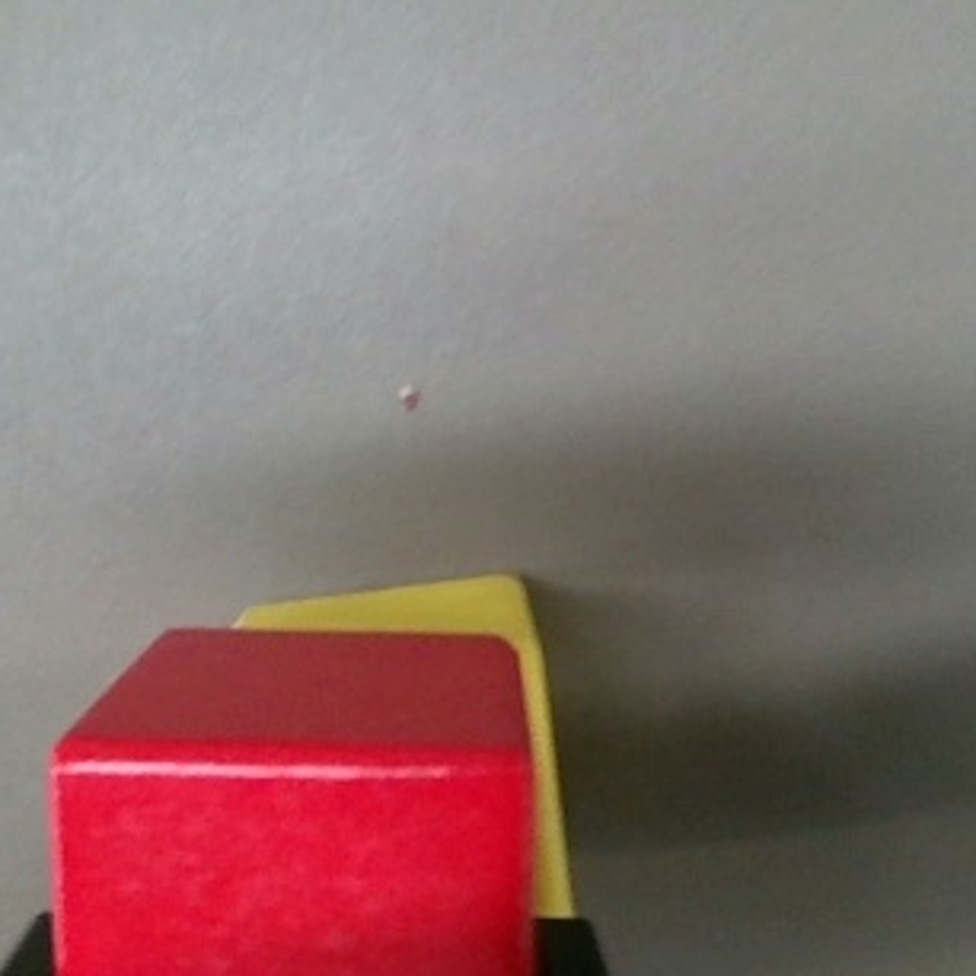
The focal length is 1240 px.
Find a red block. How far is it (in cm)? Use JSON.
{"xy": [291, 808], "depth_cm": 12.7}
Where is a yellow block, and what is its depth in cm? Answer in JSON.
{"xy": [467, 607], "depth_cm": 20.5}
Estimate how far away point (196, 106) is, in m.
0.21
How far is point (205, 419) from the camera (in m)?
0.22
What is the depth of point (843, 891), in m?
0.23
